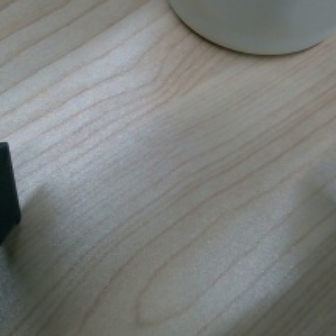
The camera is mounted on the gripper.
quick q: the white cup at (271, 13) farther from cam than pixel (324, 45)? No.
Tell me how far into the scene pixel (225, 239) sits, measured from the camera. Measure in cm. 9.7
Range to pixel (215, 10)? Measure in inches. 4.2
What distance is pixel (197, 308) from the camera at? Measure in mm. 91
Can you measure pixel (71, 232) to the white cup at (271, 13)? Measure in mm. 87
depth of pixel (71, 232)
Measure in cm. 9.7
